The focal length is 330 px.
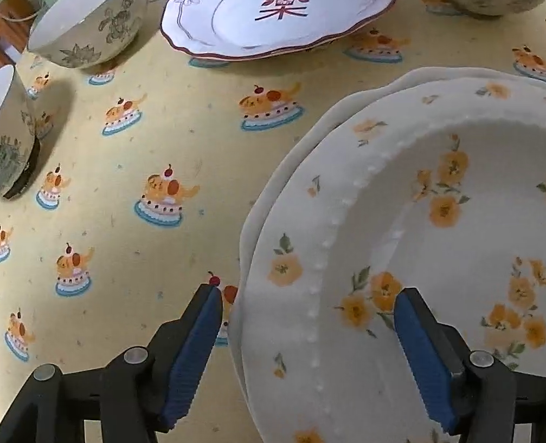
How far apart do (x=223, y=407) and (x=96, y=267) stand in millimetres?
111

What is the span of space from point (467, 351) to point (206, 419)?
0.125 meters

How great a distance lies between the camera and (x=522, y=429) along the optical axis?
8.7cm

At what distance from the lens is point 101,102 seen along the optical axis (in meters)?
0.237

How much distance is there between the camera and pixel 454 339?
0.255 ft

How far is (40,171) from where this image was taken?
233mm

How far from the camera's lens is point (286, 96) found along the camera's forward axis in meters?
0.189

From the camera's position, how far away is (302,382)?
0.096m

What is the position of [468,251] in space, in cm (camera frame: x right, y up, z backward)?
(8.1, -1.3, -12.1)

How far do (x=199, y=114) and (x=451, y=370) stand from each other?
0.193m

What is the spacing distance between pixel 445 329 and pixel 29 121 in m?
0.292

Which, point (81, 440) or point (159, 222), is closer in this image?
point (81, 440)

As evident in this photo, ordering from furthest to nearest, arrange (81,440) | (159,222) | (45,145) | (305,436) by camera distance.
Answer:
(45,145), (159,222), (305,436), (81,440)

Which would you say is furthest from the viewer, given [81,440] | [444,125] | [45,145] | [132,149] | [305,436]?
[45,145]

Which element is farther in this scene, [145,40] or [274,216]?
[145,40]

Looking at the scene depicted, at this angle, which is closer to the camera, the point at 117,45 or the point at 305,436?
the point at 305,436

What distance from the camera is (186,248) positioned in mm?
172

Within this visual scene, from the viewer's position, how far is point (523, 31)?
166mm

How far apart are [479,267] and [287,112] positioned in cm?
13.2

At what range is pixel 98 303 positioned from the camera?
0.578 feet

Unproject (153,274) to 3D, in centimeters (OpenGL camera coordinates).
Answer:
(-6.5, -2.9, -17.3)

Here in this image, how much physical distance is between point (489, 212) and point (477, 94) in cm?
5.2

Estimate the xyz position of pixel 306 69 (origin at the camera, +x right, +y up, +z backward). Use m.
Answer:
(0.019, 0.096, -0.194)
